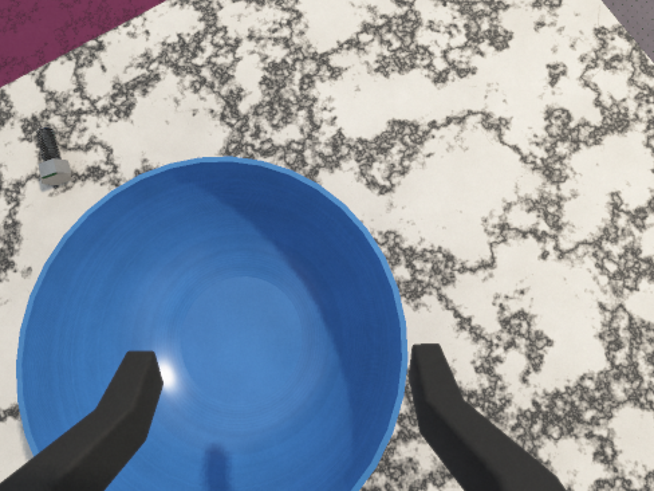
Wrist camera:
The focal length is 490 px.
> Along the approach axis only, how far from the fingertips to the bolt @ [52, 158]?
~9 in
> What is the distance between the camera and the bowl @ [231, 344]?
~13 in
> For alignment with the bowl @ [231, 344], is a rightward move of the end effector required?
No
